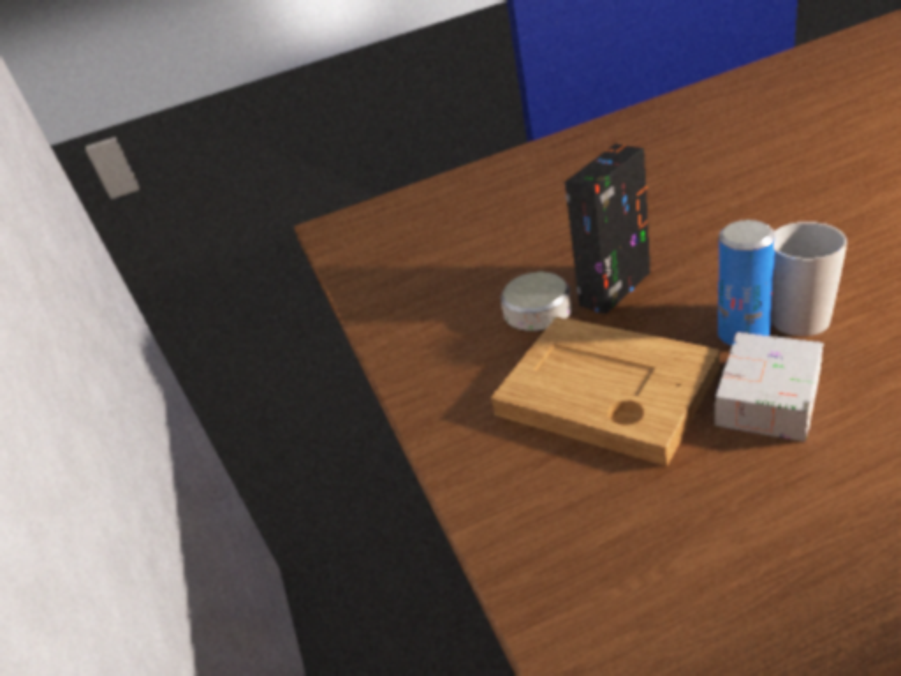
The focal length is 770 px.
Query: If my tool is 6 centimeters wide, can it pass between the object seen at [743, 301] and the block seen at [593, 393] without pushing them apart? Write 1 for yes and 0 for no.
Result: 0
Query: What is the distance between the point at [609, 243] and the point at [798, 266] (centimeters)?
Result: 20
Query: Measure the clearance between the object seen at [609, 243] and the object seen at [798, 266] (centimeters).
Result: 16
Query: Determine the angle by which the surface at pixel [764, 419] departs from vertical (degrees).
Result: 0
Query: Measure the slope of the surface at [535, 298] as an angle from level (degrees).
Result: 1
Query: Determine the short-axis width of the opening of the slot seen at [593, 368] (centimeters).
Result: 5
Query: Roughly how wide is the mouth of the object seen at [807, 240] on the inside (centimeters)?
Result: 7
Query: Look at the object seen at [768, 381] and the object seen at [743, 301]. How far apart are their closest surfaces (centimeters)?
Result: 2
